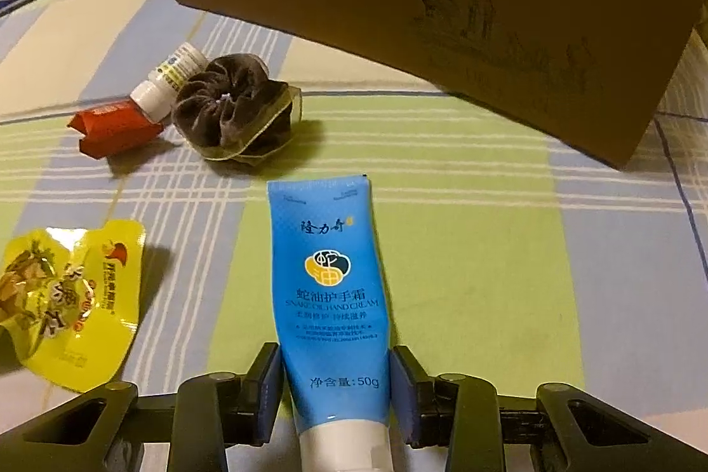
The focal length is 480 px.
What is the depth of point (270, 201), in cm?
20.7
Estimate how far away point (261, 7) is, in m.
0.279
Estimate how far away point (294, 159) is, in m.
0.234
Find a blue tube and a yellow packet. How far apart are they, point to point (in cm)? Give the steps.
Blue tube: pixel (331, 317), depth ≈ 15.0 cm
Yellow packet: pixel (63, 297), depth ≈ 18.9 cm
Offset across the image ≈ 12.2 cm
Depth offset = 18.9 - 15.0 = 3.9 cm
Straight-line distance = √(offset across the image² + depth offset²) = √(12.2² + 3.9²) = 12.8 cm
